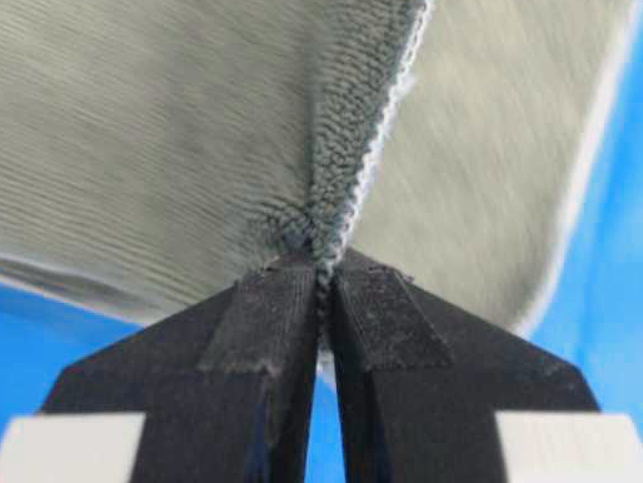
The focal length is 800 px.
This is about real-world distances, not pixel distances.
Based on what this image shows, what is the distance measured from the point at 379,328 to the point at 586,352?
0.431 feet

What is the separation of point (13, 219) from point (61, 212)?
10 mm

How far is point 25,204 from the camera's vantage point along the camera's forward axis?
169mm

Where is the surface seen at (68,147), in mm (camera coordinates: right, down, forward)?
(-55, -20, 171)

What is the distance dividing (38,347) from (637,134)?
0.524 ft

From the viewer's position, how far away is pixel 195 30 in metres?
0.182

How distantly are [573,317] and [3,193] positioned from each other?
14.2cm

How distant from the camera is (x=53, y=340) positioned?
18.7 cm

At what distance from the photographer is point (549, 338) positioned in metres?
0.207

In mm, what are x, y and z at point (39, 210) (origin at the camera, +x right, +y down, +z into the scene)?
(-60, -7, 169)

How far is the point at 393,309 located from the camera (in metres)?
0.101

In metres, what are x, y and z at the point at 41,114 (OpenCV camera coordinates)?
(-0.060, -0.027, 0.171)

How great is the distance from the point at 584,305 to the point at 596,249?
0.015 m

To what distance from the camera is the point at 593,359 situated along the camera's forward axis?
20.9 cm

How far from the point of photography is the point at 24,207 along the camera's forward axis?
0.169 meters

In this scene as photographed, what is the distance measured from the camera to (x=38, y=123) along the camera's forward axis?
0.560 ft

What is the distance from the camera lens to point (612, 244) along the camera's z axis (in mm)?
209
